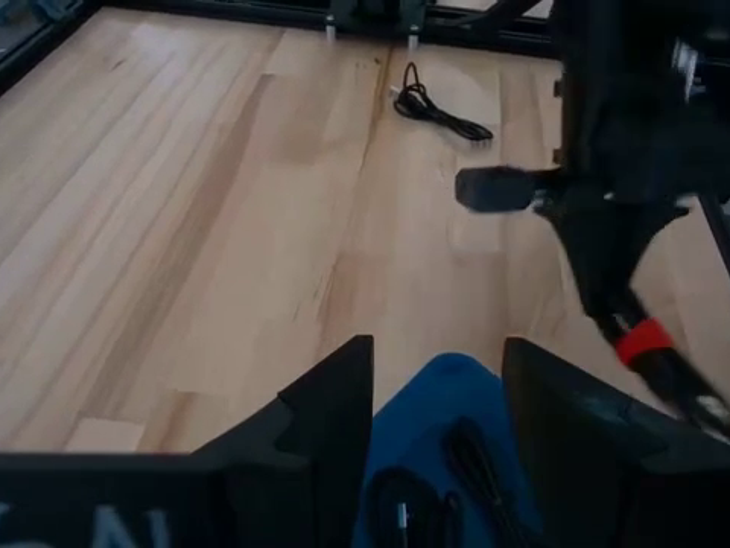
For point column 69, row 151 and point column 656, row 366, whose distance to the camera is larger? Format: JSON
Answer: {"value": "point column 69, row 151"}
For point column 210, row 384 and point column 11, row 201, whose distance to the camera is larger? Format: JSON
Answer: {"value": "point column 11, row 201"}
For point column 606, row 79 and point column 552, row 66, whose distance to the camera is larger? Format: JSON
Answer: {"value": "point column 552, row 66"}
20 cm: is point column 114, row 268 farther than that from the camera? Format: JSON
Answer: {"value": true}
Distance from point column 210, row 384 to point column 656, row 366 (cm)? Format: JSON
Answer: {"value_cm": 27.5}
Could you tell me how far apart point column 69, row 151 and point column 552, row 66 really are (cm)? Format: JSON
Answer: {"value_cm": 56.1}
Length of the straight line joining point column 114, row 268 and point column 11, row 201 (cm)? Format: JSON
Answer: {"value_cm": 13.2}
